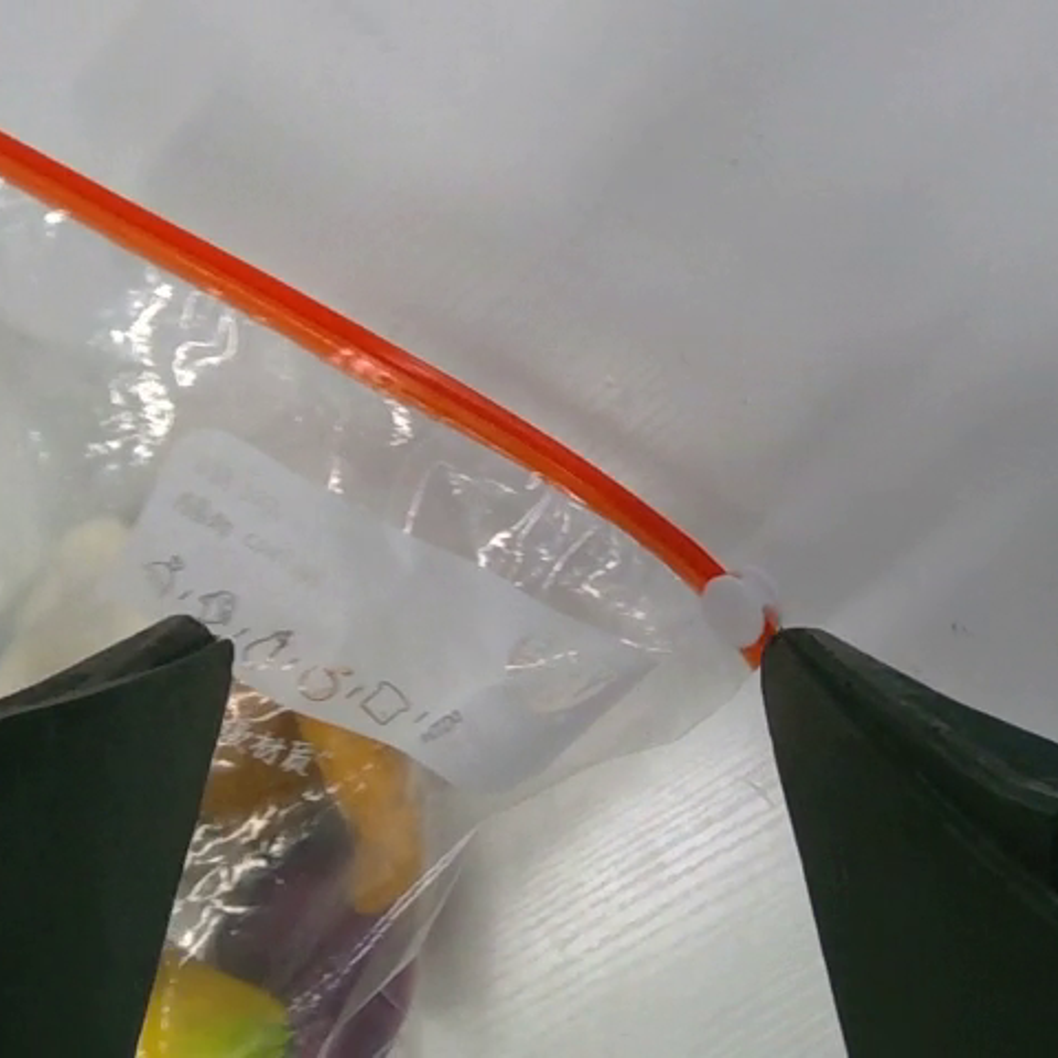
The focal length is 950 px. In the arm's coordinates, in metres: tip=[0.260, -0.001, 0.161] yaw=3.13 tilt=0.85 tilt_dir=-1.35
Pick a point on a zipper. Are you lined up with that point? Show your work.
Zipper: at (329, 331)
Going straight down, the gripper lands at: (621, 556)
Offset right in the image ≈ -0.061 m
Offset up in the image ≈ 0.060 m
Image right, in the arm's axes = (cos(yaw), sin(yaw)) = (cos(3.13), sin(3.13)) = (-1.000, 0.012)
Image up, in the arm's axes = (-sin(yaw), cos(yaw)) = (-0.012, -1.000)
Move = offset right × image right + offset up × image up = -0.061 × (-1.000, 0.012) + 0.060 × (-0.012, -1.000) = (0.060, -0.061) m
New position = tip + move = (0.260, -0.001) + (0.060, -0.061) = (0.320, -0.062) m
Length of the move = √(0.060² + (-0.061)²) = 0.086 m
Lined up (within 0.02 m)? 0.086 ≥ 0.02, so no
